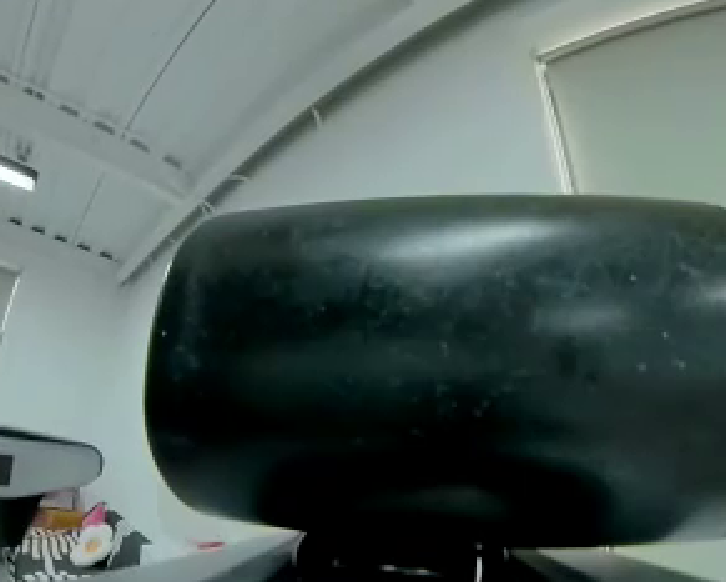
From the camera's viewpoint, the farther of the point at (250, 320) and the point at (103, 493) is the point at (103, 493).
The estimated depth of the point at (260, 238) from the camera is 8 cm.
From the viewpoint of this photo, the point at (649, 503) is 5 cm away.
